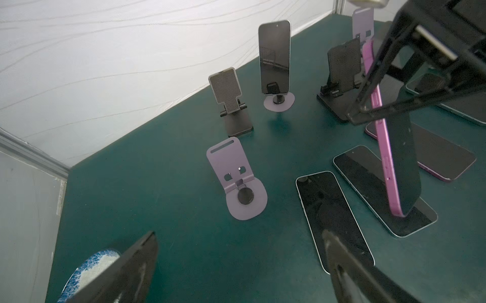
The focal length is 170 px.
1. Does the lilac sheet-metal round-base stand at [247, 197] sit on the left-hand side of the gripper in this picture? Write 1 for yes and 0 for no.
0
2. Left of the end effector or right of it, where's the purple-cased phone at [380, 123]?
right
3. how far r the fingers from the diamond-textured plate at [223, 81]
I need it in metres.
0.38 metres
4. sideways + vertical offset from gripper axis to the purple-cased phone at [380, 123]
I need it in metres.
right 0.12 metres, up 0.04 metres
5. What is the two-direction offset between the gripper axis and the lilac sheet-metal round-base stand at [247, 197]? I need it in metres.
right 0.02 metres, down 0.15 metres
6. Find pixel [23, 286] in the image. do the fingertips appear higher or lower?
higher
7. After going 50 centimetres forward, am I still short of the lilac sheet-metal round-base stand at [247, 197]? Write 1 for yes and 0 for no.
0
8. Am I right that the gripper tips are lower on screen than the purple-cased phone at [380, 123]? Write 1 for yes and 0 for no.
1
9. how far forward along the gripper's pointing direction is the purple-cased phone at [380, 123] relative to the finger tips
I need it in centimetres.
7 centimetres
